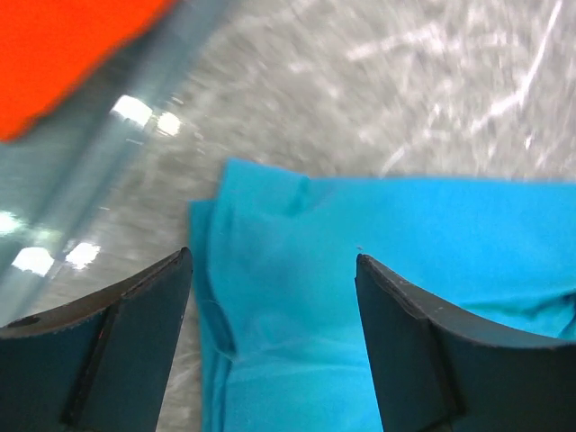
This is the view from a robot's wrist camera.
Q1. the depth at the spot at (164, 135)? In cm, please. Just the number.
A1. 20.1

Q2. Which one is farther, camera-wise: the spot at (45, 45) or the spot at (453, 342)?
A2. spot at (45, 45)

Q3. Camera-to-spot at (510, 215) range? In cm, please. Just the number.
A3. 30.6

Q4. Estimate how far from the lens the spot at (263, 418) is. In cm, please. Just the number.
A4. 24.6

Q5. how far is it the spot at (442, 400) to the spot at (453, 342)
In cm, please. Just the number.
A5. 1.4

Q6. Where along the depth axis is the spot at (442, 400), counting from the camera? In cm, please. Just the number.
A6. 6.8

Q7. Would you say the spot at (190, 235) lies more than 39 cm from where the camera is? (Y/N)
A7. N

